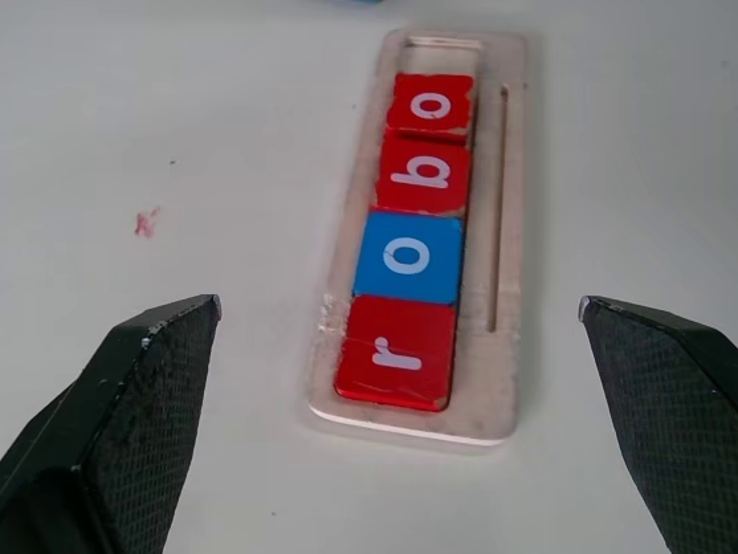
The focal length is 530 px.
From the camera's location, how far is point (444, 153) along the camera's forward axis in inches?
7.10

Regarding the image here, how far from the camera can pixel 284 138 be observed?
19.4cm

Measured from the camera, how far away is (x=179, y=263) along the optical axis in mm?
170

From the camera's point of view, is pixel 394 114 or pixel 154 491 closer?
pixel 154 491

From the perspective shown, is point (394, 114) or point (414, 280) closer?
point (414, 280)

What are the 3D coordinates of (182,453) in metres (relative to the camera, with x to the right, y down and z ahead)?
(-0.029, 0.028, 0.081)

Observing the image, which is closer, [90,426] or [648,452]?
[90,426]

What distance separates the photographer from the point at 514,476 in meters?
0.138

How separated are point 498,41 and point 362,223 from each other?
0.341ft

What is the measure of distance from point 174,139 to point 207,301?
0.124 m

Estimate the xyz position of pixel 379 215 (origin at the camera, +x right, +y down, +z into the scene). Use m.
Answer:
(0.003, -0.020, 0.170)

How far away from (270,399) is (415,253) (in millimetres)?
61

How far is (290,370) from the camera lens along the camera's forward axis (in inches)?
6.00

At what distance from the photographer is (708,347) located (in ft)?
0.237

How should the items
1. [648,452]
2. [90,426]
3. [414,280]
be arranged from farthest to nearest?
[414,280], [648,452], [90,426]

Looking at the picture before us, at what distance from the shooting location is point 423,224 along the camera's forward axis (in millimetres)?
168

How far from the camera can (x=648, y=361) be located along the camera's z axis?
0.080 meters

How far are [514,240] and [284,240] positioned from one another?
7.5 centimetres

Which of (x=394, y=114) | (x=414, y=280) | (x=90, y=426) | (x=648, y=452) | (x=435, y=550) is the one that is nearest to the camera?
(x=90, y=426)

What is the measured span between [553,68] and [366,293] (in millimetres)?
127

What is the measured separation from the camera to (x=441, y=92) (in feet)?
0.634

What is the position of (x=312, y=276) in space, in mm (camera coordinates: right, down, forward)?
(-18, 0, 167)

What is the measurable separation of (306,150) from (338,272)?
0.176 ft
